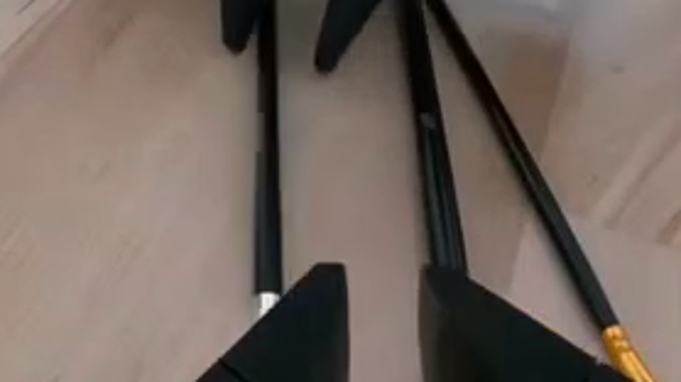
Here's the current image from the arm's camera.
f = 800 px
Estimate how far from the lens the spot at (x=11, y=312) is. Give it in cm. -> Close to 16.4 cm.
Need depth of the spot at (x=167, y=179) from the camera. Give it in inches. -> That's 7.5 in.
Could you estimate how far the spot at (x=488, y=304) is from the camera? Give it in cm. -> The spot at (x=488, y=304) sits about 9.1 cm away.
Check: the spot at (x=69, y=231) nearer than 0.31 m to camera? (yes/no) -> Yes
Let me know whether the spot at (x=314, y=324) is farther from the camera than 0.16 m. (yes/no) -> No
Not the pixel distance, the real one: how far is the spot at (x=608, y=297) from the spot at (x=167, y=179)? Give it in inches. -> approx 4.2 in
